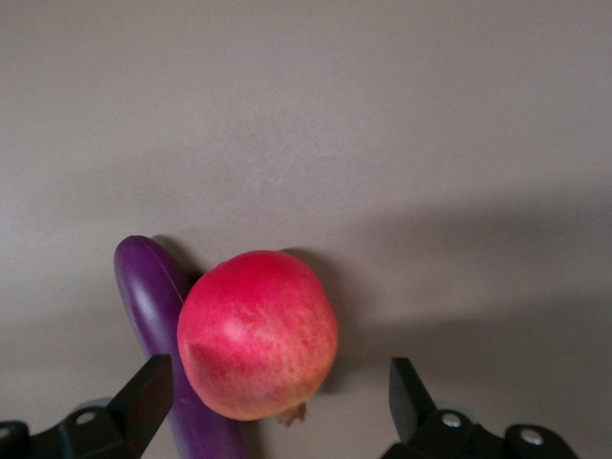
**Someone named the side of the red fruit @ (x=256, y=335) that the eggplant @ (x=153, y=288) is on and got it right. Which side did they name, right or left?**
left

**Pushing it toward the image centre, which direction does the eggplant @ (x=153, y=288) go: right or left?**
right

